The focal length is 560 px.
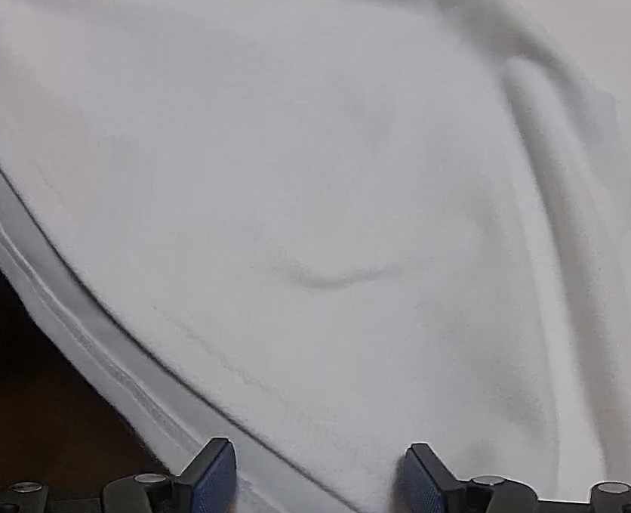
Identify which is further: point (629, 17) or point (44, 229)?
point (629, 17)

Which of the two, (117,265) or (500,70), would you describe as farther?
(500,70)

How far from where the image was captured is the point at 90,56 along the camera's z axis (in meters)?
0.25

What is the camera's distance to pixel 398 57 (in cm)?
25.8

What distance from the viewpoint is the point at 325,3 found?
0.27 metres

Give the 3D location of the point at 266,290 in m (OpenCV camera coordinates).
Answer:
(-0.018, 0.012, 0.200)

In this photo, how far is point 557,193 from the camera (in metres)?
0.23

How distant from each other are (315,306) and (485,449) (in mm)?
77

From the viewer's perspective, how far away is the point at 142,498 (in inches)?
3.33

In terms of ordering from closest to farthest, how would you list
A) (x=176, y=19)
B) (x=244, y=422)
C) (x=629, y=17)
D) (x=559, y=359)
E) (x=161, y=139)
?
(x=244, y=422) → (x=559, y=359) → (x=161, y=139) → (x=176, y=19) → (x=629, y=17)

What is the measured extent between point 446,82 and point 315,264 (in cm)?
11.5

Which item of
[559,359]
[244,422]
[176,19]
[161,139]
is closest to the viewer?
[244,422]

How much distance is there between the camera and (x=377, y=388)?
0.19 meters

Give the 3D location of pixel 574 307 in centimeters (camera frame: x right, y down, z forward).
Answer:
(10.1, 1.8, 20.4)

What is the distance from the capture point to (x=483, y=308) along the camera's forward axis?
199 millimetres

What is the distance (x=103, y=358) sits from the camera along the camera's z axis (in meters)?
0.18

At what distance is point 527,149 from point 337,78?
0.09m

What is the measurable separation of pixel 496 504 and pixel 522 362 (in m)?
0.12

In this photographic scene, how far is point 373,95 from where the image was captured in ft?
0.80

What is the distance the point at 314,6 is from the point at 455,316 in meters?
0.17

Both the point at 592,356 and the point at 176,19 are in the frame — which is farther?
the point at 176,19

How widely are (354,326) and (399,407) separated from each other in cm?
3.3

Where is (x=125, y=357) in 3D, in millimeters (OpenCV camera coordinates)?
(-65, 34, 184)
